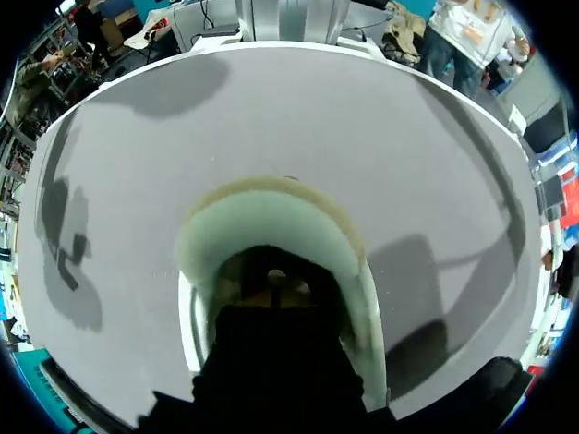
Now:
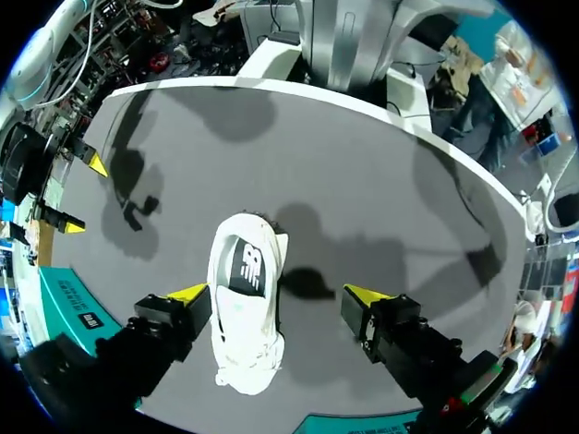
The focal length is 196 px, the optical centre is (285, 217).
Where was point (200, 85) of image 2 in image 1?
[128, 77]
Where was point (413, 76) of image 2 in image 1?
[363, 40]
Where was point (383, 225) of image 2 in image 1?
[425, 175]
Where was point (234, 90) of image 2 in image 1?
[168, 66]
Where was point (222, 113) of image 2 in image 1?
[153, 91]
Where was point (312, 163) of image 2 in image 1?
[300, 110]
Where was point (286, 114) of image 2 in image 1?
[242, 66]
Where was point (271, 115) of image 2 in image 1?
[221, 72]
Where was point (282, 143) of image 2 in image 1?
[245, 96]
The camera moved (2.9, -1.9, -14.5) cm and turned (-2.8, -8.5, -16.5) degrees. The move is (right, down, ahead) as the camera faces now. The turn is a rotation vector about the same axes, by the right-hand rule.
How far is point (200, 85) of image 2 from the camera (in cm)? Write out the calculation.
In image 1: (128, 77)
Lens distortion: too large to triangulate
Estimated depth: about 37.1 cm
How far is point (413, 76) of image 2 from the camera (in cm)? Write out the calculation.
In image 1: (363, 40)
Lens distortion: too large to triangulate
Estimated depth: about 60.7 cm
